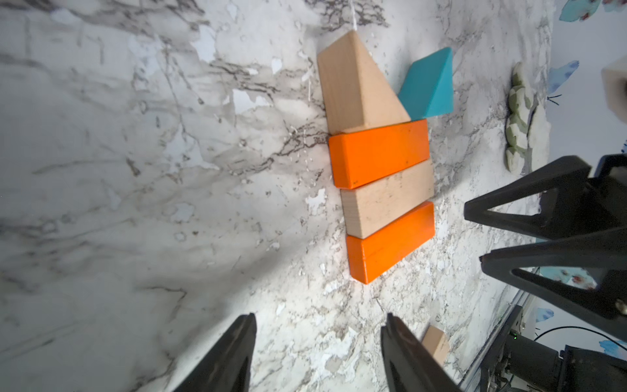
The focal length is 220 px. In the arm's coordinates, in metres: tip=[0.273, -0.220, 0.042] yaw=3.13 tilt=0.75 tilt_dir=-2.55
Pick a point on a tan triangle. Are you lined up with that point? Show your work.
Tan triangle: pixel (352, 84)
Spot straight below the gripper: (283, 297)
Offset right in the picture: about 0.025 m
Offset up in the picture: about 0.101 m
Picture right, in the arm's axes = (cos(yaw), sin(yaw)) = (cos(3.13), sin(3.13)) = (-1.000, 0.012)
Picture up, in the arm's axes = (-sin(yaw), cos(yaw)) = (-0.012, -1.000)
Move = offset right * picture right + offset up * picture up = 0.025 * (-1.000, 0.012) + 0.101 * (-0.012, -1.000) = (-0.026, -0.101) m
Goal = tip + move = (0.273, -0.220) + (-0.026, -0.101) = (0.247, -0.321) m
Distance to move = sqrt((-0.026)^2 + (-0.101)^2) = 0.104 m
Lined up (within 0.02 m)? 0.104 >= 0.02, so no
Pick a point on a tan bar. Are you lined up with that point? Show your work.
Tan bar: pixel (386, 201)
Spot straight below the gripper: (283, 297)
Offset right in the picture: about 0.067 m
Offset up in the picture: about 0.046 m
Picture right, in the arm's axes = (cos(yaw), sin(yaw)) = (cos(3.13), sin(3.13)) = (-1.000, 0.012)
Picture up, in the arm's axes = (-sin(yaw), cos(yaw)) = (-0.012, -1.000)
Move = offset right * picture right + offset up * picture up = 0.067 * (-1.000, 0.012) + 0.046 * (-0.012, -1.000) = (-0.068, -0.045) m
Goal = tip + move = (0.273, -0.220) + (-0.068, -0.045) = (0.205, -0.265) m
Distance to move = sqrt((-0.068)^2 + (-0.045)^2) = 0.082 m
Lined up (within 0.02 m)? 0.082 >= 0.02, so no
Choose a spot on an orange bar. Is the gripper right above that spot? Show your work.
Orange bar: pixel (377, 152)
Spot straight below the gripper: (283, 297)
Offset right in the picture: about 0.056 m
Offset up in the picture: about 0.074 m
Picture right, in the arm's axes = (cos(yaw), sin(yaw)) = (cos(3.13), sin(3.13)) = (-1.000, 0.012)
Picture up, in the arm's axes = (-sin(yaw), cos(yaw)) = (-0.012, -1.000)
Move = offset right * picture right + offset up * picture up = 0.056 * (-1.000, 0.012) + 0.074 * (-0.012, -1.000) = (-0.057, -0.073) m
Goal = tip + move = (0.273, -0.220) + (-0.057, -0.073) = (0.216, -0.293) m
Distance to move = sqrt((-0.057)^2 + (-0.073)^2) = 0.093 m
Lined up (within 0.02 m)? 0.093 >= 0.02, so no
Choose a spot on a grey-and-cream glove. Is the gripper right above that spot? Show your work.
Grey-and-cream glove: pixel (522, 118)
Spot straight below the gripper: (283, 297)
Offset right in the picture: about 0.388 m
Offset up in the picture: about 0.145 m
Picture right, in the arm's axes = (cos(yaw), sin(yaw)) = (cos(3.13), sin(3.13)) = (-1.000, 0.012)
Picture up, in the arm's axes = (-sin(yaw), cos(yaw)) = (-0.012, -1.000)
Move = offset right * picture right + offset up * picture up = 0.388 * (-1.000, 0.012) + 0.145 * (-0.012, -1.000) = (-0.390, -0.140) m
Goal = tip + move = (0.273, -0.220) + (-0.390, -0.140) = (-0.117, -0.360) m
Distance to move = sqrt((-0.390)^2 + (-0.140)^2) = 0.414 m
Lined up (within 0.02 m)? 0.414 >= 0.02, so no
